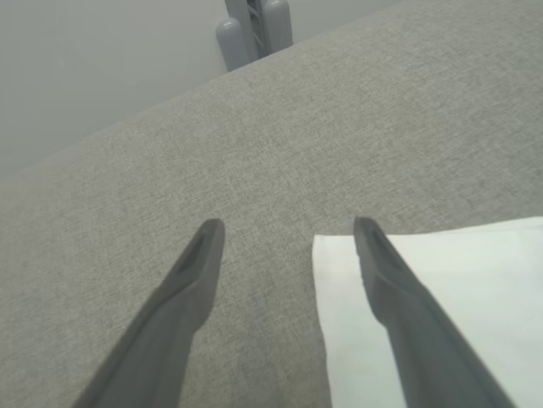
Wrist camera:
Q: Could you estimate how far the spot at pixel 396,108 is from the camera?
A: 0.169 metres
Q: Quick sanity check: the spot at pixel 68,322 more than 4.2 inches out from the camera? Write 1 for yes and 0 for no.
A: 1
